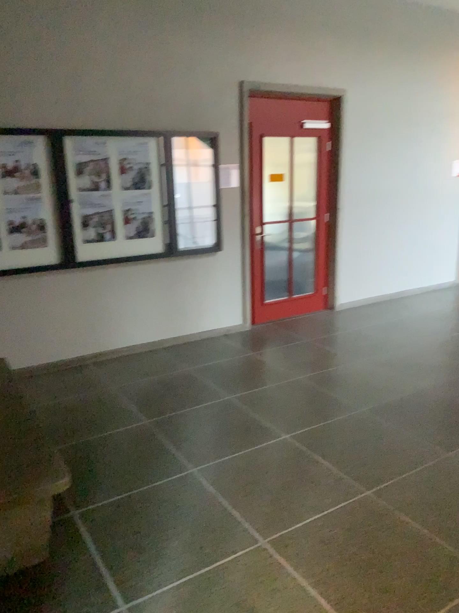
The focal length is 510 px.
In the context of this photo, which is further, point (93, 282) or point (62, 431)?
point (93, 282)

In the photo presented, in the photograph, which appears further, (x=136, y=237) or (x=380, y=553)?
(x=136, y=237)

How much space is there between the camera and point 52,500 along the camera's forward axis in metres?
2.26

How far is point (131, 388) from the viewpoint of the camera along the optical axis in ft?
13.2

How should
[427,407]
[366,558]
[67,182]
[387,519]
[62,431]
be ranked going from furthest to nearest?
[67,182] → [427,407] → [62,431] → [387,519] → [366,558]

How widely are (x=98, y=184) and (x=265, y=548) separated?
3.23 metres

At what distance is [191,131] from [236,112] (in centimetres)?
52

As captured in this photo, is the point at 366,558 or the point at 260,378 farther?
the point at 260,378

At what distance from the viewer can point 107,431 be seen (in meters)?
3.33

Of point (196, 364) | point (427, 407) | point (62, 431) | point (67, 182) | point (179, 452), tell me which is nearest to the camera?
point (179, 452)

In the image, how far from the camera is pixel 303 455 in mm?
3025

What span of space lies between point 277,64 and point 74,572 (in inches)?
181

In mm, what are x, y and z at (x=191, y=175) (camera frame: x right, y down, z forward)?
(-352, -1180, 4816)

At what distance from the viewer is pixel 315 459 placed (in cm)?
297

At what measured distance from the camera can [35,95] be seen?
3.97 metres

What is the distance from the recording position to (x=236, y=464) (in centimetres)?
294

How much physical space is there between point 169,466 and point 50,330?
2.03m

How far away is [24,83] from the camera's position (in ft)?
12.8

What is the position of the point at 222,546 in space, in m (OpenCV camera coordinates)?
(-0.03, 1.11, 2.30)

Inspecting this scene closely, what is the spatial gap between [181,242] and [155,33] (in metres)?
1.82

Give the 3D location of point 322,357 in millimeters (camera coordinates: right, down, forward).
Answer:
(854, 516, 4613)

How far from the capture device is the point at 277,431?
3318 mm

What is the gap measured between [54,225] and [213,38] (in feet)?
7.31
